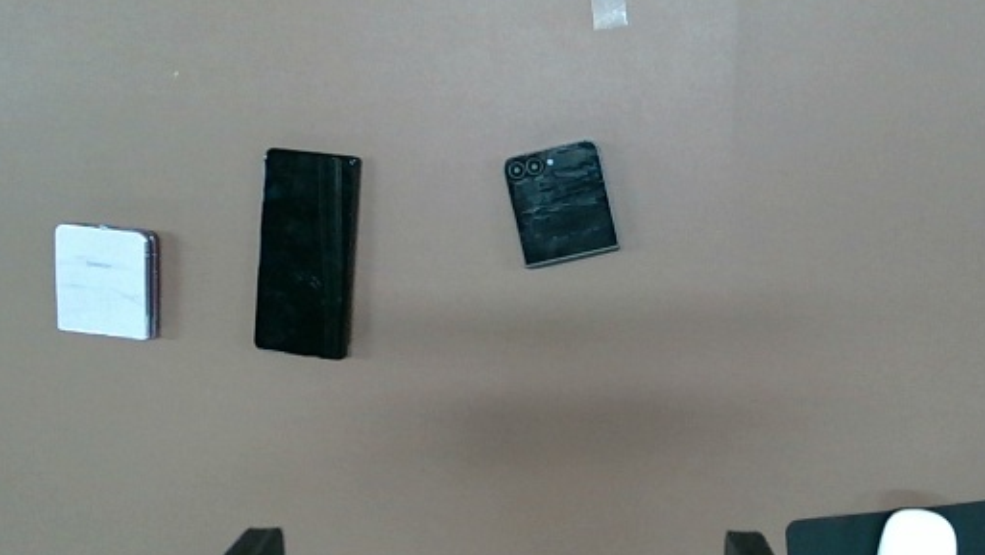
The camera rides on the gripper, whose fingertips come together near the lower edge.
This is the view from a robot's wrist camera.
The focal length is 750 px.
From where the picture was taken, the phone at (310, 200) is about 55.5 centimetres away.
The gripper, to aim squarely at the phone at (310, 200), must move in the image up.
